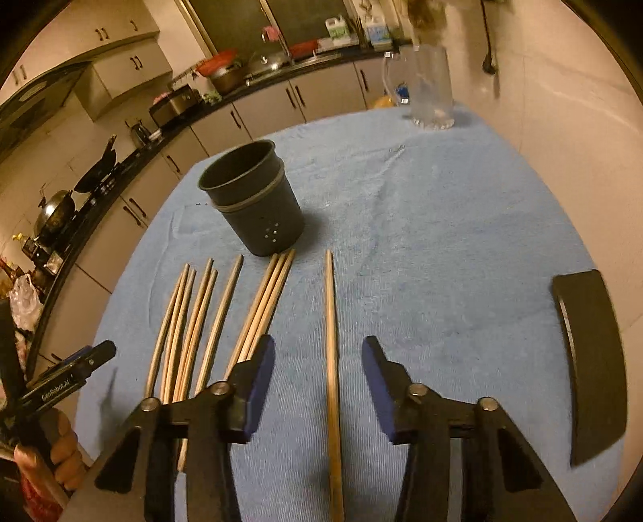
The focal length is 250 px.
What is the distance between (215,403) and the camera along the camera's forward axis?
0.070 metres

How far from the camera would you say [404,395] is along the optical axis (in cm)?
7.5

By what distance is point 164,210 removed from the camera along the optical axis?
1.489 feet

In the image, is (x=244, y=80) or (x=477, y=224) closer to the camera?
(x=477, y=224)

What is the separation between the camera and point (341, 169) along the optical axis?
31.4 centimetres

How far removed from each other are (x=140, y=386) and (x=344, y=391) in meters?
0.233

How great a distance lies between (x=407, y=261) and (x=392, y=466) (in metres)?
0.162

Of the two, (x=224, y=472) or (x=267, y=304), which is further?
(x=267, y=304)

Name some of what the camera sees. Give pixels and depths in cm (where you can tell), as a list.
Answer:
- clear glass pitcher (432, 88)
- cloth (442, 240): 20.2 cm
- holder (257, 204): 20.6 cm

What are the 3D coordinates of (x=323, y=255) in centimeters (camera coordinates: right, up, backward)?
(0.6, 2.0, -23.5)

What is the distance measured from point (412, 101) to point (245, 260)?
377mm

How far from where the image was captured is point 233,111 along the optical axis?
3.841 ft

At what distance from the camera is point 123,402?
20.1 cm

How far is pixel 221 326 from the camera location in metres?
0.224

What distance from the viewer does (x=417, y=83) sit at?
27.9cm

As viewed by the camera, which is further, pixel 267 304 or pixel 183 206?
pixel 183 206

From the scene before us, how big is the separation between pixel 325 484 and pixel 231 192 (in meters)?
0.232

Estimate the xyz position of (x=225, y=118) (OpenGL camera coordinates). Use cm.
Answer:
(-56.3, 97.5, -120.8)
